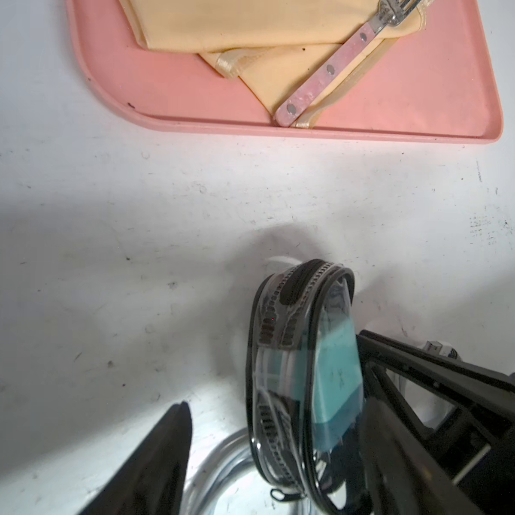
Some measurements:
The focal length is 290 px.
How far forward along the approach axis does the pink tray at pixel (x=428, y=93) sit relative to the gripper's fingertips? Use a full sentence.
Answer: The remaining forward travel before the fingers are even with the pink tray at pixel (x=428, y=93) is 23.6 cm.
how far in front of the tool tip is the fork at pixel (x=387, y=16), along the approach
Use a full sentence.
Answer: The remaining forward travel before the fingers are even with the fork at pixel (x=387, y=16) is 22.8 cm.
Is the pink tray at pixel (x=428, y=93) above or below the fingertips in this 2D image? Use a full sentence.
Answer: The pink tray at pixel (x=428, y=93) appears above the fingertips in the 2D image.
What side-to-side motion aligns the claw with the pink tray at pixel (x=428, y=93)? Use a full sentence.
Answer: The horizontal offset in the image from the tool tip to the pink tray at pixel (x=428, y=93) is 14.0 cm right.
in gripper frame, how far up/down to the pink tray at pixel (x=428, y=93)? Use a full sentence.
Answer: For the arm to point straight at the pink tray at pixel (x=428, y=93), its up/down shift in the end effector's frame is 8.9 cm up.
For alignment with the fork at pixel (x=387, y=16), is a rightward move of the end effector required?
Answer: Yes.
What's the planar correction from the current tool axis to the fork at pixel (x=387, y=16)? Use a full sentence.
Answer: In the end effector's frame, pointing the fingers straight at the fork at pixel (x=387, y=16) calls for a shift of 9.1 cm right and 14.1 cm up.
